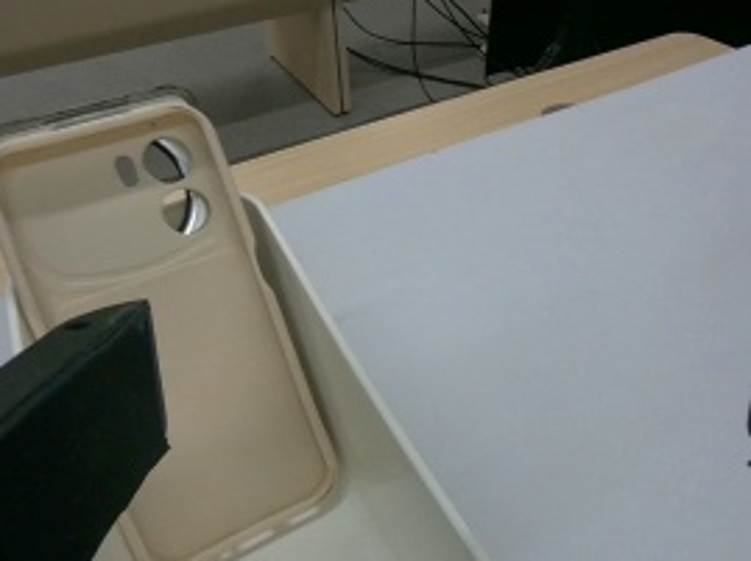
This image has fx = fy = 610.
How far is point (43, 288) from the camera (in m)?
0.219
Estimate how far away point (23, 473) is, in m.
0.062
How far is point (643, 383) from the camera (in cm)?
29.9
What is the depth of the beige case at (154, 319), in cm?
23.2
